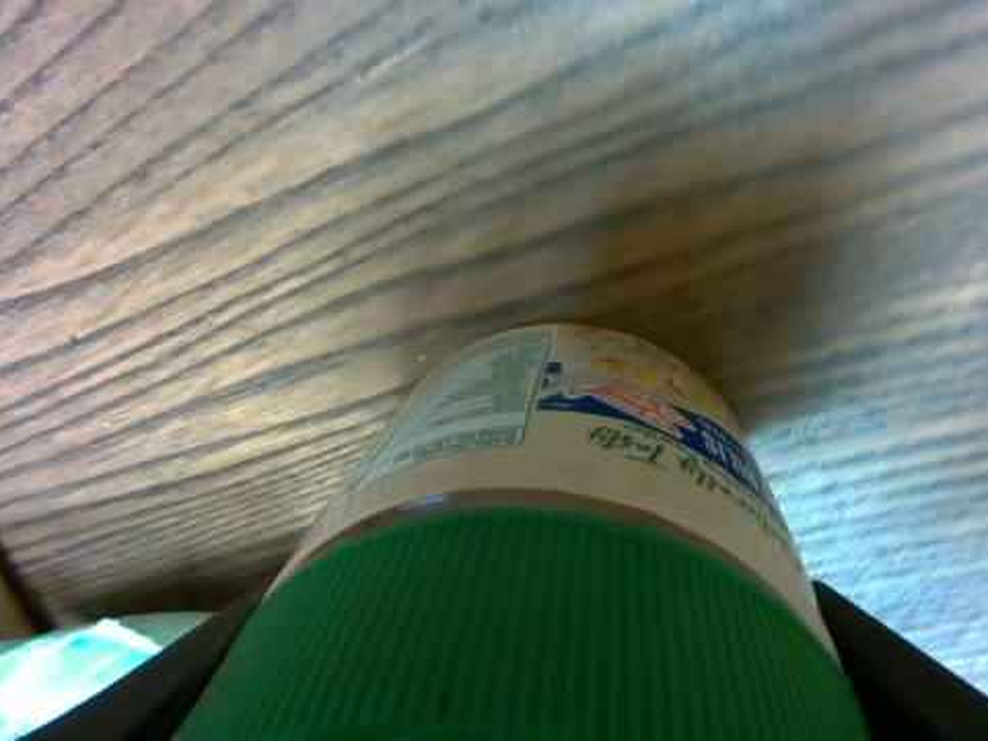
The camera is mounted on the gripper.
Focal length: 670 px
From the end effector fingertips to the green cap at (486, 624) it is 0.044m.
